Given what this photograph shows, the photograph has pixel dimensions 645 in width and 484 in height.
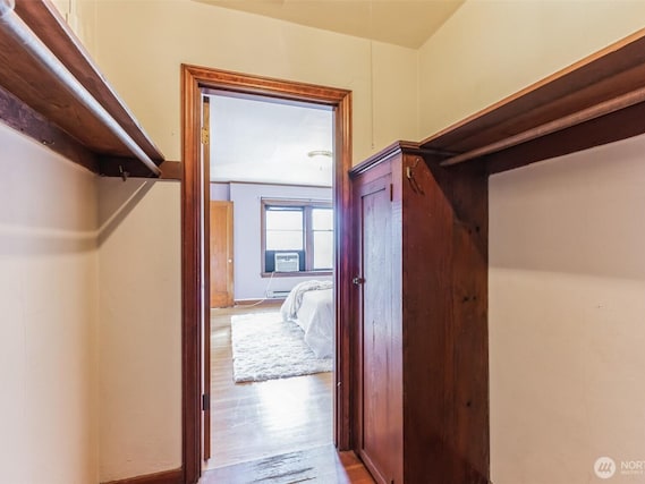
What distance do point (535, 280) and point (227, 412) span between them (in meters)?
2.28

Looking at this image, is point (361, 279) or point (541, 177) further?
point (361, 279)

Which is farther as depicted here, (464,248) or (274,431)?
(274,431)

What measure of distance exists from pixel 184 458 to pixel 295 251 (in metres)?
5.27

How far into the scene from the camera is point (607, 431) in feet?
3.41

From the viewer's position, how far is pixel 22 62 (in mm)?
789

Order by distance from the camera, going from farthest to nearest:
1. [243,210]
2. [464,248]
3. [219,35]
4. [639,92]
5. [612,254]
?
[243,210]
[219,35]
[464,248]
[612,254]
[639,92]

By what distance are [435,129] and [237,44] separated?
4.17ft

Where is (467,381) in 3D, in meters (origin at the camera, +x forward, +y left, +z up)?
(1.51, -0.70, -0.67)

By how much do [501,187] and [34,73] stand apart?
1694mm

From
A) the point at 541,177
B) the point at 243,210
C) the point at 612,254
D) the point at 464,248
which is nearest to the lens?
the point at 612,254

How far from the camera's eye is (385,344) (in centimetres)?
156

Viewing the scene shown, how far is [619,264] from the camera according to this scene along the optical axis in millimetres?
1000

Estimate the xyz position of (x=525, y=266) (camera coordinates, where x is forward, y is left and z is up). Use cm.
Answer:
(135, -88, -11)

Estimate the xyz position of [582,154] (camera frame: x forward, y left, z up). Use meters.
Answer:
(1.11, -0.94, 0.31)

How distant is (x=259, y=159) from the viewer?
4783 millimetres

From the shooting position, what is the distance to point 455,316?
1.49 metres

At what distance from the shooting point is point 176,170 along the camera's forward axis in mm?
1735

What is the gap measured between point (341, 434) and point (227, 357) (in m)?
2.01

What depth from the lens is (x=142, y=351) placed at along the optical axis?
1.70 meters

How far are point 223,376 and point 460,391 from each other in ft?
7.60

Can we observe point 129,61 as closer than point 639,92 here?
No

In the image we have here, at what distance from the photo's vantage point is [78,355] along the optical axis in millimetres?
1418
